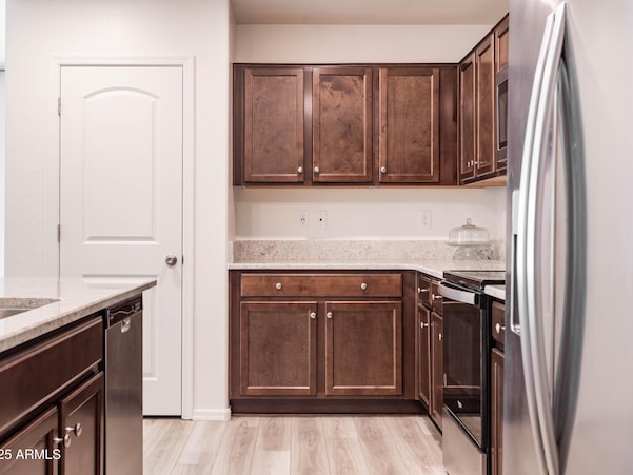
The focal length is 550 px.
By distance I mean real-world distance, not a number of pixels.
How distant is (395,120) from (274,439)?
206 centimetres

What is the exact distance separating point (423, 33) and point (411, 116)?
77 centimetres

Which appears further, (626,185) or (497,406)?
(497,406)

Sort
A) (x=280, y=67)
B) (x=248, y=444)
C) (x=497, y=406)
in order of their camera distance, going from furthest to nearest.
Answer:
(x=280, y=67) → (x=248, y=444) → (x=497, y=406)

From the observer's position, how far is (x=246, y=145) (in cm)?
351

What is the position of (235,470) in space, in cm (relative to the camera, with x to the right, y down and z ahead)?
(-37, 107, 254)

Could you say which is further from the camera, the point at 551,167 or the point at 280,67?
the point at 280,67

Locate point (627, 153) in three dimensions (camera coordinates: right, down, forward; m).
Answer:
(0.44, -0.12, 0.78)

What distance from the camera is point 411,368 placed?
3289 millimetres

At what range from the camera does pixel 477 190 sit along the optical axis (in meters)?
3.90

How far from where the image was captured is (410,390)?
329 centimetres

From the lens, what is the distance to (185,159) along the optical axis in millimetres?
3317

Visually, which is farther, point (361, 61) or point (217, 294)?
point (361, 61)

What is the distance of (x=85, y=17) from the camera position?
10.9ft

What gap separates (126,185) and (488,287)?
2263 millimetres

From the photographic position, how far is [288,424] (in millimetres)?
3159

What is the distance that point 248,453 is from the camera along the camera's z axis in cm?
274

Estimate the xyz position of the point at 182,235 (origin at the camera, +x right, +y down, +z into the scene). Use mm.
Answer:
(-804, -13, 3319)

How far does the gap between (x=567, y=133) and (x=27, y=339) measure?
1106 millimetres

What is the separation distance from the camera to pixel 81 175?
3.33 m

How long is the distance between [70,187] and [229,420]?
5.55 ft

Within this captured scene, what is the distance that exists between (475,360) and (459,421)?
351mm

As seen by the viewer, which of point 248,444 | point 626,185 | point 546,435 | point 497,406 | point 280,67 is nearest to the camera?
point 626,185
